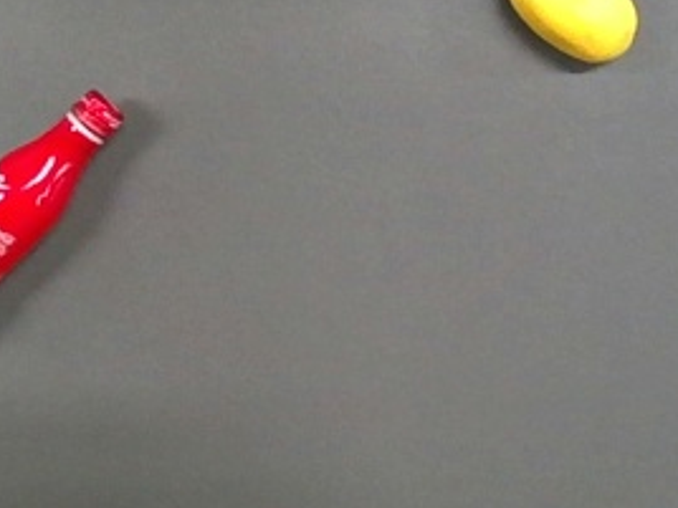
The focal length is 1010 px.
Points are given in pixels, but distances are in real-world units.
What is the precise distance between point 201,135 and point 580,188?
22.5cm

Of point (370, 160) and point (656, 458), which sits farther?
point (656, 458)

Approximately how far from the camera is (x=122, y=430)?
2.010 ft

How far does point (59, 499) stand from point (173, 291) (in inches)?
5.84

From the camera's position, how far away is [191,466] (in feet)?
2.030

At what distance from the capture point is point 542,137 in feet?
1.927

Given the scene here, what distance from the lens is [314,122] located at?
0.582 metres

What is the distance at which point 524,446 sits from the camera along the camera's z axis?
62.3 centimetres

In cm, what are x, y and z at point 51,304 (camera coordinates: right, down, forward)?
(-17.1, 3.0, 59.5)

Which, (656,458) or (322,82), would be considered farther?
(656,458)

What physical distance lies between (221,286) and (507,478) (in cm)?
21.2

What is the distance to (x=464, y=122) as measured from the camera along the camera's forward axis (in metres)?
0.585

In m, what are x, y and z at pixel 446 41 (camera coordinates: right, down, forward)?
(0.062, -0.123, 0.577)

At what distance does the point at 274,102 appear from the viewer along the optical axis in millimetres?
580

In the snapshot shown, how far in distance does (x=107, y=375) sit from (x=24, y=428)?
61mm

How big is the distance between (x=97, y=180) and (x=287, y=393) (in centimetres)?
17.0

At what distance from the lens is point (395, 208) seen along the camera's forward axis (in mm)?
592

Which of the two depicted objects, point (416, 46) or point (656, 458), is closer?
point (416, 46)

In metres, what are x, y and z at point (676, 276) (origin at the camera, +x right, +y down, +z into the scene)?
(0.202, 0.013, 0.606)

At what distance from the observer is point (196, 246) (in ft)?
1.947

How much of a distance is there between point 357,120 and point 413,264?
0.092m
